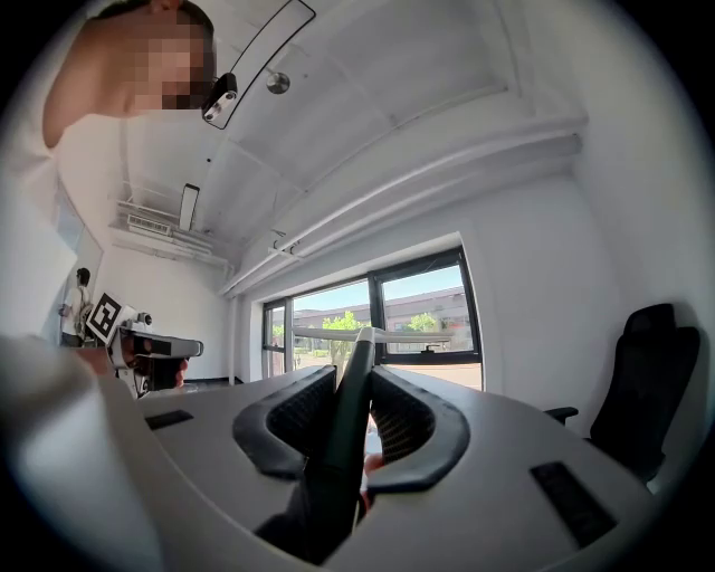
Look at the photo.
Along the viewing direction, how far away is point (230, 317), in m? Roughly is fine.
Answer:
3.4 m or so.
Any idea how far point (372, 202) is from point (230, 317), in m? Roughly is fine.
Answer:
Straight line: 4.0 m.
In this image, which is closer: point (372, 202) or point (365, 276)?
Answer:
Point (372, 202) is closest.
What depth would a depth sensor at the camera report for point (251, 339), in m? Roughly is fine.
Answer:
About 3.0 m from the camera.
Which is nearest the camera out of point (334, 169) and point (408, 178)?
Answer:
Point (408, 178) is closer to the camera.
